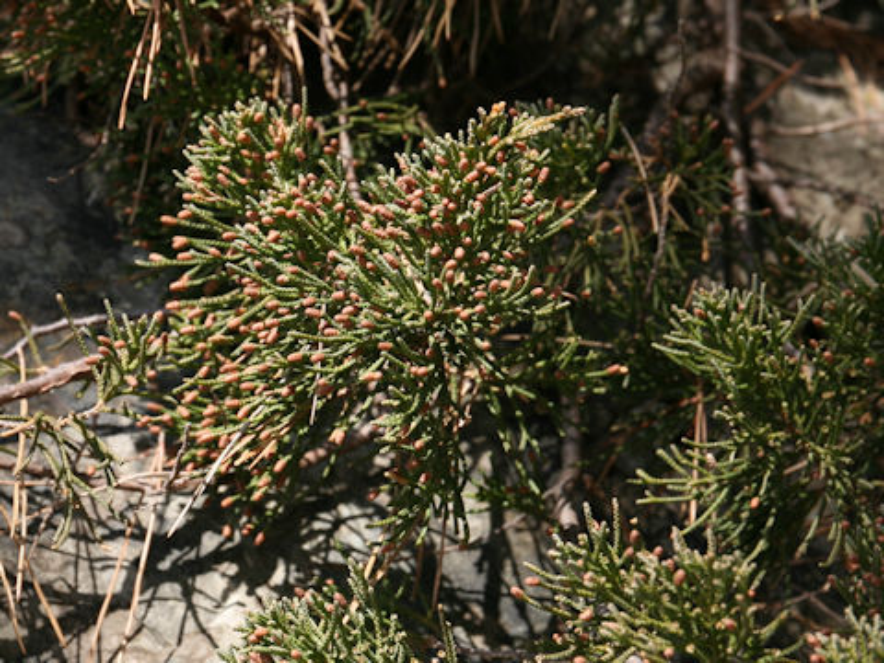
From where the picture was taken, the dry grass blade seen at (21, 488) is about 567 mm away.
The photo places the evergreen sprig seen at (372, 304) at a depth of 518 mm.
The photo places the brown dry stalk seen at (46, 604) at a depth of 551 mm.
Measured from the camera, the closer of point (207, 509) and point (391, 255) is point (391, 255).
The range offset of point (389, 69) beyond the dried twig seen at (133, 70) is 118 mm.
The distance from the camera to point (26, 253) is 655 mm.
